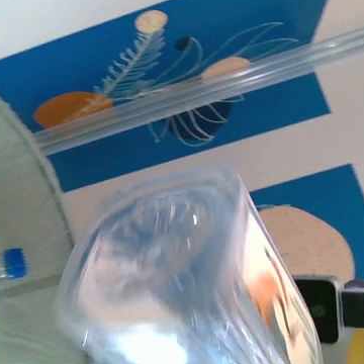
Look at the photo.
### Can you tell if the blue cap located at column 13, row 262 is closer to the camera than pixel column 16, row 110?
Yep.

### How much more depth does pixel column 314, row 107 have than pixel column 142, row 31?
19.7 cm.

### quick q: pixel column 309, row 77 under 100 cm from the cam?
Yep.

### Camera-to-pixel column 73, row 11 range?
57.2 cm.

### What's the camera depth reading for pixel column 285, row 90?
86.7 cm.

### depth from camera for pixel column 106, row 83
76.3 cm.

